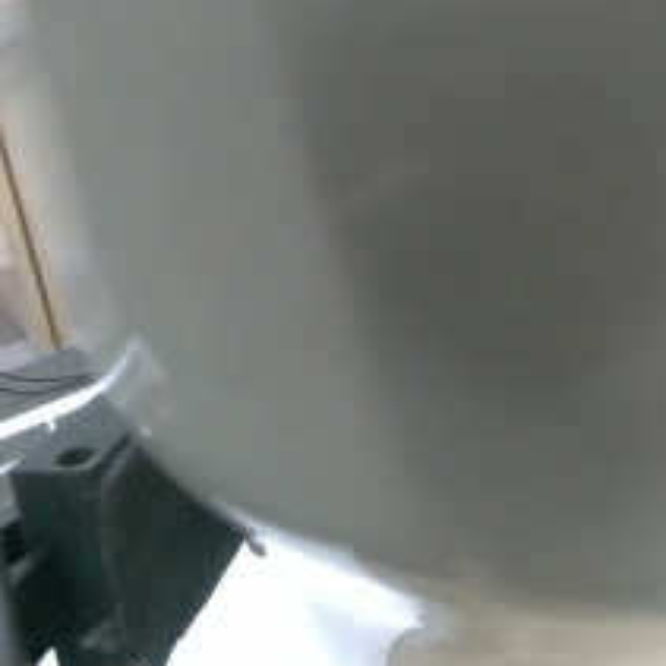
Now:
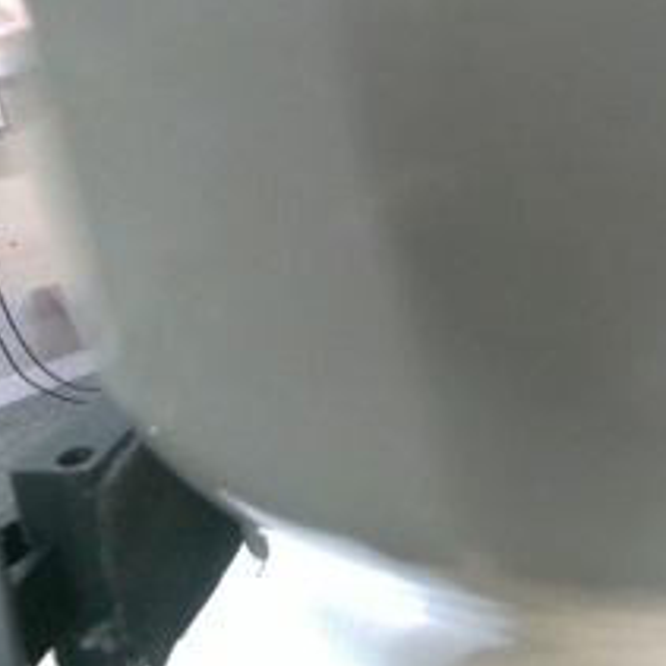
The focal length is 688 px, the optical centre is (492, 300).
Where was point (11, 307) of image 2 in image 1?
out of view
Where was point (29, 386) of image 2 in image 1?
out of view
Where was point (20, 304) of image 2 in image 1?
out of view
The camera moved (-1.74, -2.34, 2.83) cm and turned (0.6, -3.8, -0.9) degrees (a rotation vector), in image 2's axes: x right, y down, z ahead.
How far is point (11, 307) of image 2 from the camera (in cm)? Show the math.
Same point in image 1: out of view, so can't triangulate
Estimated depth ≈ 137.8 cm
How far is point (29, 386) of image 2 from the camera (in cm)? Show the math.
Same point in image 1: out of view, so can't triangulate
Estimated depth ≈ 144.6 cm
